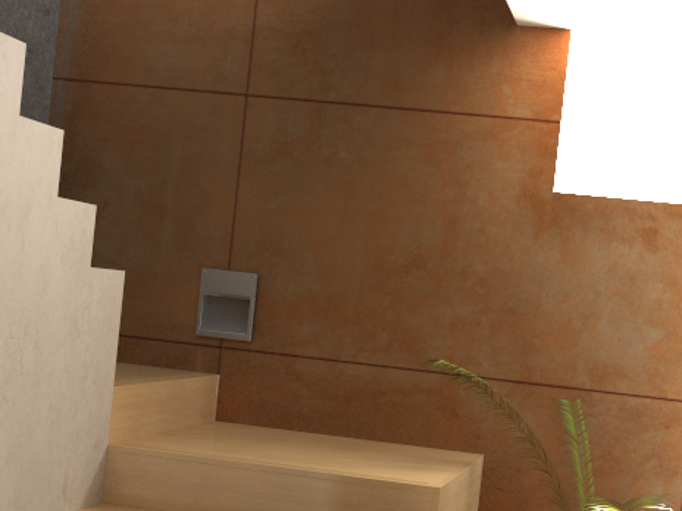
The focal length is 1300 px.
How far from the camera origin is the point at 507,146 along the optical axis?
15.9 ft

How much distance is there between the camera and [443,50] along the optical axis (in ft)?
16.1

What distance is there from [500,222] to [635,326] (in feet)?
2.07

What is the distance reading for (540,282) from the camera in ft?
15.7

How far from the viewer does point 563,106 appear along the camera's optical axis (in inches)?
190

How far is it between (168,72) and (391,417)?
62.5 inches

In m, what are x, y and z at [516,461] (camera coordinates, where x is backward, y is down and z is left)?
(-4.77, 0.77, -0.65)

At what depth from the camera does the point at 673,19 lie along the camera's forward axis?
4.46 metres

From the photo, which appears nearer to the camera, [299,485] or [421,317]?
[299,485]

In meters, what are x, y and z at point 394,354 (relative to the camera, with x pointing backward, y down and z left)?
(-4.90, 0.37, -0.20)

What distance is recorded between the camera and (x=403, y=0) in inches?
195

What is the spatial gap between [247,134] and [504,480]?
5.39 feet

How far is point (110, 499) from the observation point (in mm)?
4072

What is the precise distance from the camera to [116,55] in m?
5.23

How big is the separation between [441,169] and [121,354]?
1444 millimetres

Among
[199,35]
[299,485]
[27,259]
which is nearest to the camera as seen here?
[27,259]

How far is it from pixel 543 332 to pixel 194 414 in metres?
1.32

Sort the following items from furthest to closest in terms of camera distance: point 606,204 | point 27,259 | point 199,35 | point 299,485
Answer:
point 199,35 → point 606,204 → point 299,485 → point 27,259

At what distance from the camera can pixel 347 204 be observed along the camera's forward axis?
497 cm

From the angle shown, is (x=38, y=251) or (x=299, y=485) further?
(x=299, y=485)

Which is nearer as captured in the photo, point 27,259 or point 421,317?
point 27,259

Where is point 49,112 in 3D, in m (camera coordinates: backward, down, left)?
(-5.28, -0.56, 1.13)

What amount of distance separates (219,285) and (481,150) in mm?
1124
